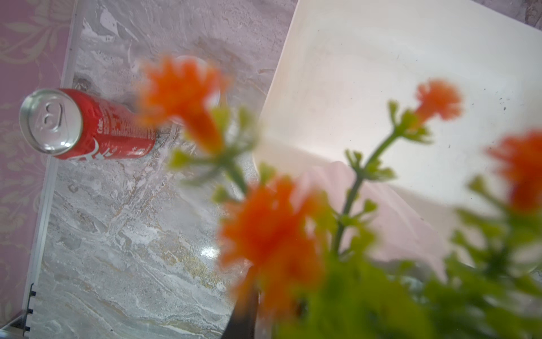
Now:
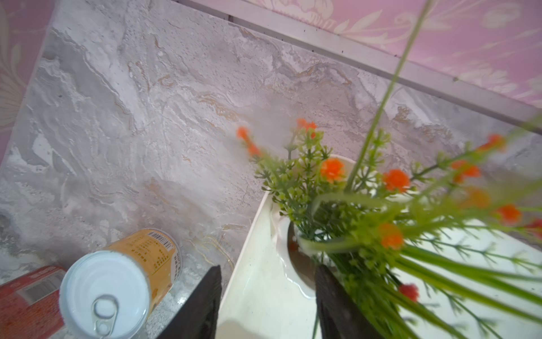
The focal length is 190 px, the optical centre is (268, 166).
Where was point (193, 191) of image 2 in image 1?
[233, 45]
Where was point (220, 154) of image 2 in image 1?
[251, 12]
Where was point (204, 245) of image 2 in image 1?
[245, 87]
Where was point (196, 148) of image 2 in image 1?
[232, 9]
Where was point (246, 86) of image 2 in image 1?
out of view
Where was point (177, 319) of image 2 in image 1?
on the gripper
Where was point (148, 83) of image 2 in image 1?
out of view
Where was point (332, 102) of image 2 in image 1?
out of view
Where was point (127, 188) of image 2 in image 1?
[180, 47]
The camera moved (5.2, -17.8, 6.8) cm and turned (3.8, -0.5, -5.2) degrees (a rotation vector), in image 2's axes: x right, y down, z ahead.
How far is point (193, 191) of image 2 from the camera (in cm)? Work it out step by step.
In image 1: (233, 45)
Lens distortion: small, but non-square pixels can throw off triangulation
Depth by eye ≈ 22.0 cm
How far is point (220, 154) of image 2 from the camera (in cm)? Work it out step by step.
In image 1: (251, 12)
Lens distortion: small, but non-square pixels can throw off triangulation
Depth by eye ≈ 22.0 cm
